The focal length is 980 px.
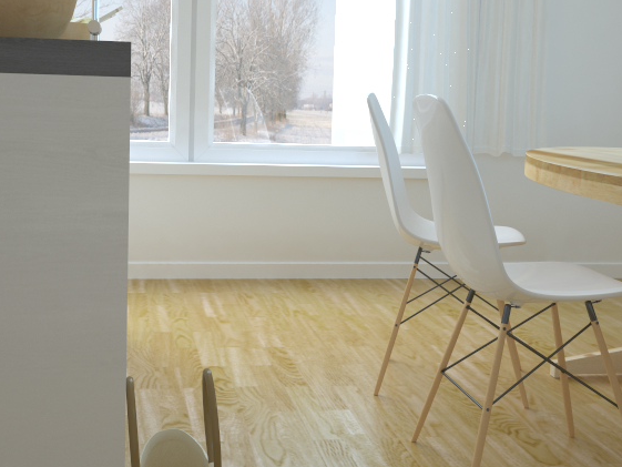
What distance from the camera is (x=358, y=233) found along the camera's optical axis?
15.6 feet

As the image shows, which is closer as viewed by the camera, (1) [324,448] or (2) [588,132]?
(1) [324,448]

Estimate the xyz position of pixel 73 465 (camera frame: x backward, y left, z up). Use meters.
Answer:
(-1.16, 0.28, -0.27)

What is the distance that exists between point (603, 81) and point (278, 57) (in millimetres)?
1622

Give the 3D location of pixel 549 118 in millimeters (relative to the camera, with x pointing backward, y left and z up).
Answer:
(-4847, -1175, 570)

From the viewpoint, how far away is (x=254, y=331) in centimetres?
368

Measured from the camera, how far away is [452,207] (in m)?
2.23

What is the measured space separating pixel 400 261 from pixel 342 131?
0.69 meters

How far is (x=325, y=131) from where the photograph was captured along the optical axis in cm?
474

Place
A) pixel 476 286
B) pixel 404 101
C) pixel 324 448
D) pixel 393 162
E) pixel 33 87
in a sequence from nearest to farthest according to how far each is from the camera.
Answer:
1. pixel 33 87
2. pixel 476 286
3. pixel 324 448
4. pixel 393 162
5. pixel 404 101

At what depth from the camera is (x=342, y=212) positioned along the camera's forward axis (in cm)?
472

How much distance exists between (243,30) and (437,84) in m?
0.95

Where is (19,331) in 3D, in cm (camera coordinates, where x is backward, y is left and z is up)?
(-112, 33, -11)

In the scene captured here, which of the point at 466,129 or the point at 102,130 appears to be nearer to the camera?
the point at 102,130

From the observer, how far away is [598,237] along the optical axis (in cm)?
499

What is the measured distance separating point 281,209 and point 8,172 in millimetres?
3569

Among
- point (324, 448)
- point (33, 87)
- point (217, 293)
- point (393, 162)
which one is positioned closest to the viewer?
point (33, 87)

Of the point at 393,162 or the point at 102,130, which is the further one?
the point at 393,162

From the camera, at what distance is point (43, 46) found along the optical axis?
108 cm

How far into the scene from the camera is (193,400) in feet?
9.33

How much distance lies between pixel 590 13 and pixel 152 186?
2.29m

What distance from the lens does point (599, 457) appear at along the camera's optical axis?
2528 millimetres

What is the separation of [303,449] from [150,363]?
88 cm
